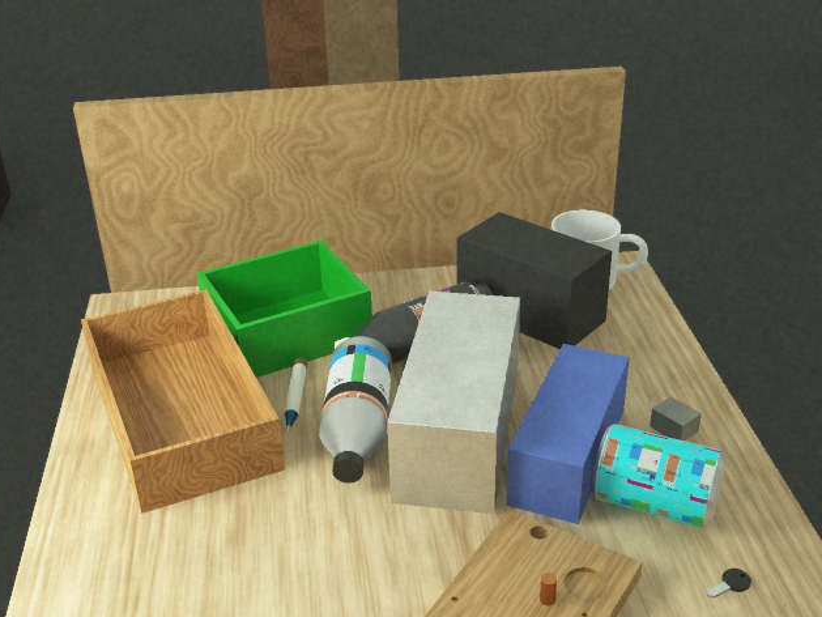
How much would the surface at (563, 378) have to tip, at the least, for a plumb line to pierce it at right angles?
0 deg
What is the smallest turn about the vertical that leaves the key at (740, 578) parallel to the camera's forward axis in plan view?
52 deg
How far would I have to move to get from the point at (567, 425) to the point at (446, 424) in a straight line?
5 inches
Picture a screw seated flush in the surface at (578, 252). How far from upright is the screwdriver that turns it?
0 deg
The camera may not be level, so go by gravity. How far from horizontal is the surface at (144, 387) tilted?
0 deg
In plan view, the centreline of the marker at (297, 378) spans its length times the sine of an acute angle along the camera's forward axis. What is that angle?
89 deg
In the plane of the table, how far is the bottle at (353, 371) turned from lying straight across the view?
88 deg
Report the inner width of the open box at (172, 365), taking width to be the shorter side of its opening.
5 inches
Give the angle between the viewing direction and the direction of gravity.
58 deg
